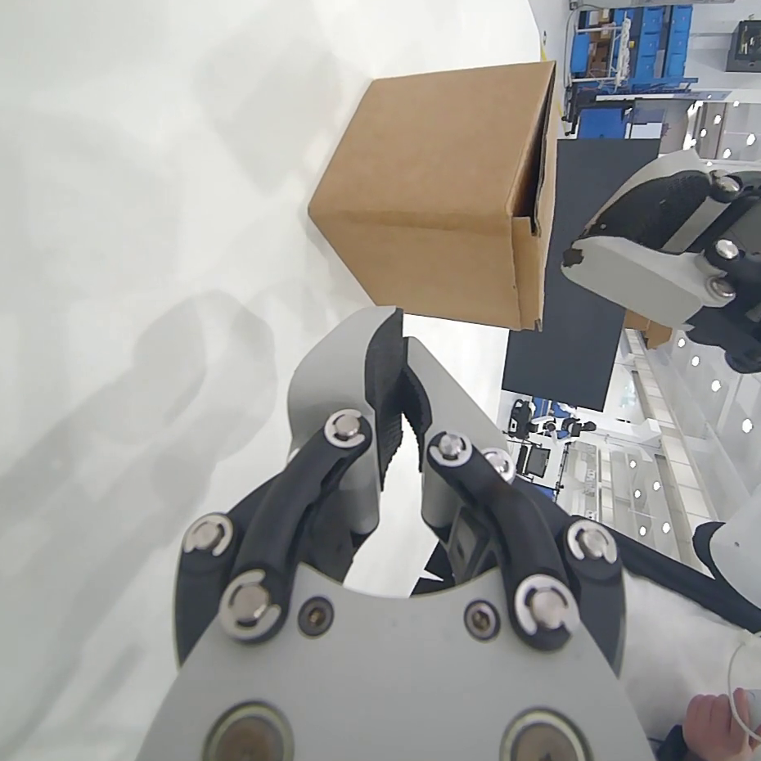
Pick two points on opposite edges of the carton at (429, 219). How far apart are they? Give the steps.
Physical size ~ 10.9 cm
Endpoints: (420, 315), (445, 71)
Apparent size = sqrt((445 - 420)**2 + (315 - 71)**2) = 245 px
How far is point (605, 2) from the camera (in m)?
4.93
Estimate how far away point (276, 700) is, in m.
0.05
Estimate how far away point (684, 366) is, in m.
6.54
